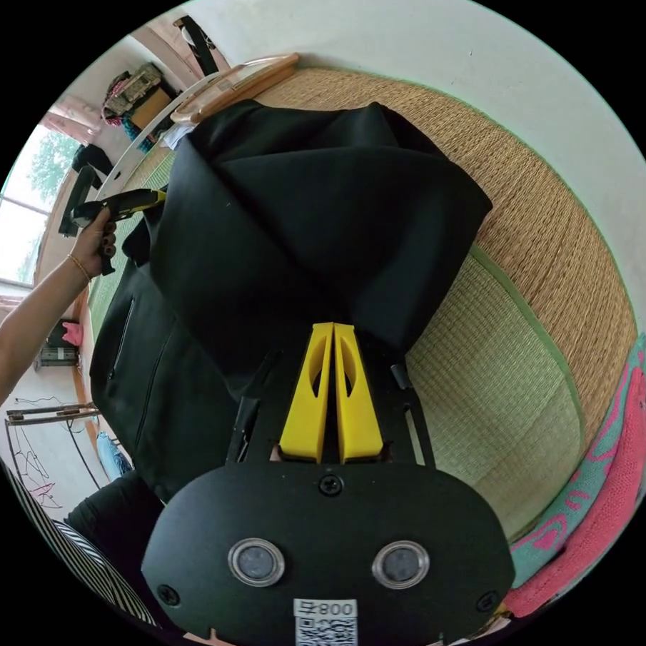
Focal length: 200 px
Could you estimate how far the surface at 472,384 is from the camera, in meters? 0.188
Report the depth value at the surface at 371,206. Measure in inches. 6.7
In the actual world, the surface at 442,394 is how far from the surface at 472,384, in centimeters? 4.0
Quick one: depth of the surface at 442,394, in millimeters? 197
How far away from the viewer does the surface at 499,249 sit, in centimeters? 18.6
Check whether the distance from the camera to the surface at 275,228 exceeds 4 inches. yes
